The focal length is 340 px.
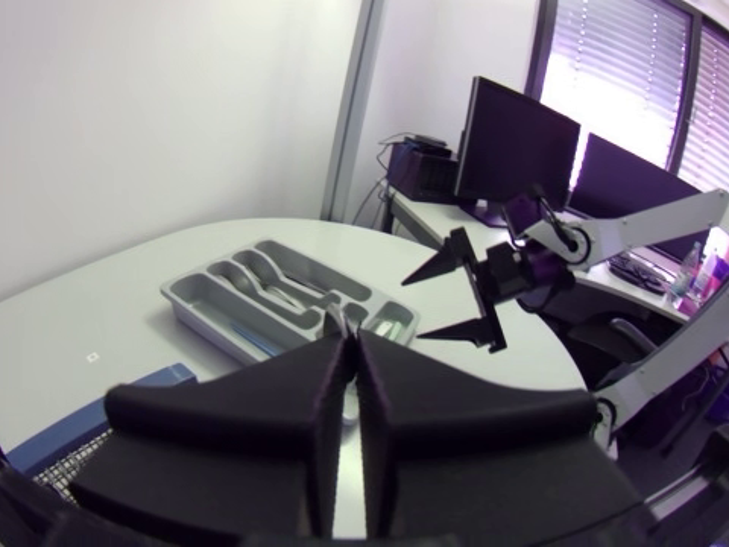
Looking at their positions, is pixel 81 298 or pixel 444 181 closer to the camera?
pixel 81 298

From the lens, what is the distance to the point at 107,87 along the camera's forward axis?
0.444 m

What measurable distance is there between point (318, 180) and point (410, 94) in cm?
77.4

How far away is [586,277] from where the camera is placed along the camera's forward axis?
1.071 m

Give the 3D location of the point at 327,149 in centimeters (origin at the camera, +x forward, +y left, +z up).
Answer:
(124.9, 14.0, 47.2)

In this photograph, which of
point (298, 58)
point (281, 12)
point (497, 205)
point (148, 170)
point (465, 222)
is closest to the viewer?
point (148, 170)

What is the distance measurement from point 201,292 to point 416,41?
1.623 m

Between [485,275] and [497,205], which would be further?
[497,205]

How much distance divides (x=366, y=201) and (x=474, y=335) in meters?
1.239

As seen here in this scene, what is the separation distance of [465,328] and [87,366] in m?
0.517

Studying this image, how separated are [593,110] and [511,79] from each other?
61.5cm

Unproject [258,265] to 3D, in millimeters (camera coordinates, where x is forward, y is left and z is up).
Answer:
(645, 204, 15)

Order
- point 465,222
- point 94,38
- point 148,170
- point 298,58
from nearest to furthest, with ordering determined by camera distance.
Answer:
point 94,38, point 148,170, point 298,58, point 465,222

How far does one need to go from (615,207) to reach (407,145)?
1.075 m

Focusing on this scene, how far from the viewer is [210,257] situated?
27.34 inches

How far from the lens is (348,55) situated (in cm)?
109.2

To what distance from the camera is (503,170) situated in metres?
1.222

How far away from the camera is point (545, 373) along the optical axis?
57.5 centimetres

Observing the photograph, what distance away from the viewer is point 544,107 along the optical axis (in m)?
1.145

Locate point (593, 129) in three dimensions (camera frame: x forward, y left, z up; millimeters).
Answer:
(1750, -1517, 901)

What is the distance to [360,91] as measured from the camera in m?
0.847

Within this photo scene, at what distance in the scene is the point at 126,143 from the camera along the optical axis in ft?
1.809

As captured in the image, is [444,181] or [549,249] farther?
[444,181]
